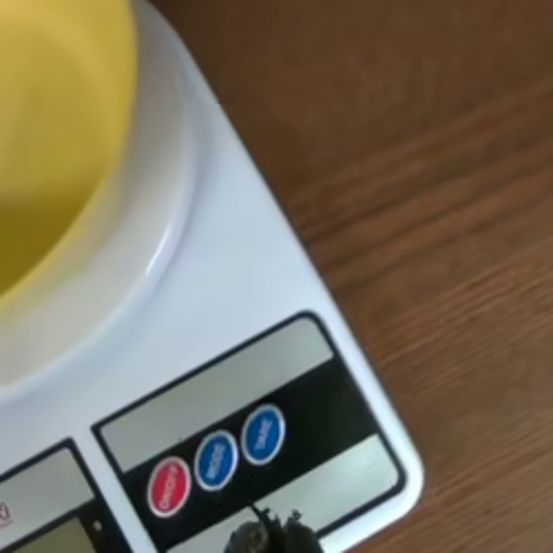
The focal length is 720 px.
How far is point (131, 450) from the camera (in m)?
0.191
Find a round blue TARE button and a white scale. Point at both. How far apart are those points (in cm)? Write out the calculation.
Round blue TARE button: pixel (266, 428), depth ≈ 19.4 cm
White scale: pixel (29, 470), depth ≈ 19.0 cm
Difference across the image ≈ 6.3 cm
Depth difference = 19.4 − 19.0 = 0.4 cm
Straight-line distance = √(difference across the image² + depth difference²) = √(6.3² + 0.4²) = 6.3 cm
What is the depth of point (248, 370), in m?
0.195
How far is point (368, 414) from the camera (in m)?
0.196
